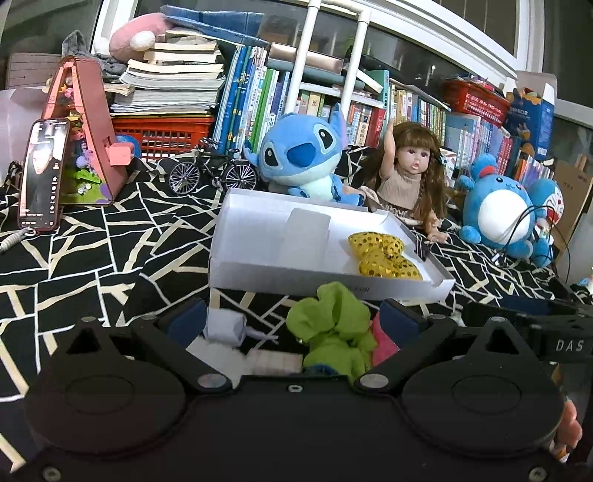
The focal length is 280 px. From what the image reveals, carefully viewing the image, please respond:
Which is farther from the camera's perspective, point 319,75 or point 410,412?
point 319,75

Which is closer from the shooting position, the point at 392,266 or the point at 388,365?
the point at 388,365

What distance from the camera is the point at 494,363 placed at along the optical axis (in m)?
0.055

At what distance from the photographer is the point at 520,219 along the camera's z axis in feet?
1.569

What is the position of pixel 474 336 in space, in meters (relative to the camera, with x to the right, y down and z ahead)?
(0.060, 0.035, 0.074)

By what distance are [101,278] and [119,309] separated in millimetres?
54

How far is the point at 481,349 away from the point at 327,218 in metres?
0.273

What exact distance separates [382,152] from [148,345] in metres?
0.558

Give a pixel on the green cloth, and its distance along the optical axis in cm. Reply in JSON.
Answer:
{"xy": [334, 326], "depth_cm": 20.2}

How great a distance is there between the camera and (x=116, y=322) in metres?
0.192

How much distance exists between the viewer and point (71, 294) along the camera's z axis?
19.9cm

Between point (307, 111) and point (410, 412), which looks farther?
point (307, 111)

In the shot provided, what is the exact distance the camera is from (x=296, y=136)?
42.9 centimetres

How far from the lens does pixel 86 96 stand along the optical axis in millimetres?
293

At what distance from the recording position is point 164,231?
34.0 centimetres

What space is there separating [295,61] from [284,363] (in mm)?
527

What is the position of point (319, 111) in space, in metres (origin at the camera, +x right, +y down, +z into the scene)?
(0.054, -0.267, 0.562)

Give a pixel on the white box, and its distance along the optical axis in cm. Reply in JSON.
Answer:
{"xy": [259, 267], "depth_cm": 26.3}

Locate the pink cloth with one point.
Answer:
(384, 339)

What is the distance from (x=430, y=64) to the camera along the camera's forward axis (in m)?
0.741
